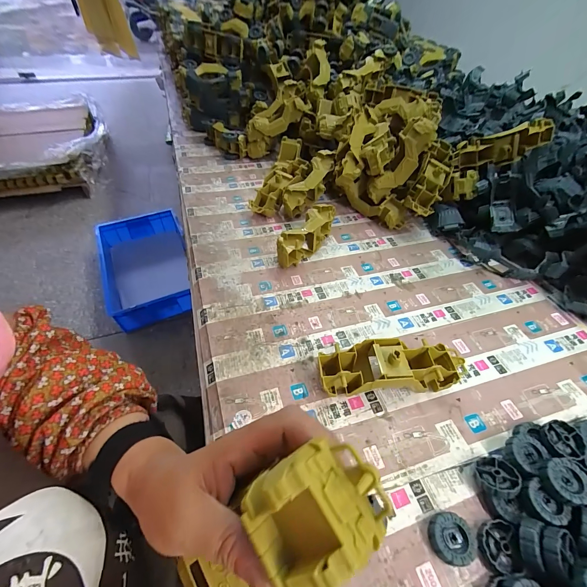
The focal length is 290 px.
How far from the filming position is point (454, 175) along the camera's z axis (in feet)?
1.936

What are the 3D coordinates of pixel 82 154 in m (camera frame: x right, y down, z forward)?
(-1.419, -0.940, 1.975)

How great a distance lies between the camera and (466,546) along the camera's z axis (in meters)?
0.268

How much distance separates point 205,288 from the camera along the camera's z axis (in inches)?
18.97

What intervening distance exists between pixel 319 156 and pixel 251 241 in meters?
0.248

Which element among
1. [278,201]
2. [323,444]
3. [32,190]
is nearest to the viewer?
[323,444]

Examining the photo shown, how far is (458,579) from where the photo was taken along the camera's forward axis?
26.3 cm

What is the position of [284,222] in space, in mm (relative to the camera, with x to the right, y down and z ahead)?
(-20, -153, 629)

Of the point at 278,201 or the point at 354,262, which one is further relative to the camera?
the point at 278,201

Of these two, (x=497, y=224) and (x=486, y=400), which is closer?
(x=486, y=400)

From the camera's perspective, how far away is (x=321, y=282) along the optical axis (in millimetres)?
505

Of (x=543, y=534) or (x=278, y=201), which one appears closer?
(x=543, y=534)

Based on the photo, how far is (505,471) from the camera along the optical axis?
0.304 m

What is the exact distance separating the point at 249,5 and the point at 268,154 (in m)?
0.566

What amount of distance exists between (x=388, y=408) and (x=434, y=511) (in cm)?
10.5

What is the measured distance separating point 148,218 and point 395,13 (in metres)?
1.429

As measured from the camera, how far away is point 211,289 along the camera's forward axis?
1.579ft

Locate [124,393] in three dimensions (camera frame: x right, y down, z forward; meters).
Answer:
(-0.152, 0.090, 0.263)

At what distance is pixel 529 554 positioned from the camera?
0.256 metres

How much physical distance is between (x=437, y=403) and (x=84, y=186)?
94.24 inches

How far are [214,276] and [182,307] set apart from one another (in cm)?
88.2

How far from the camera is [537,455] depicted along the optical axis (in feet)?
1.014

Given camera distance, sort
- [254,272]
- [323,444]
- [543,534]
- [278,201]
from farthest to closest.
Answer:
[278,201] > [254,272] > [543,534] > [323,444]
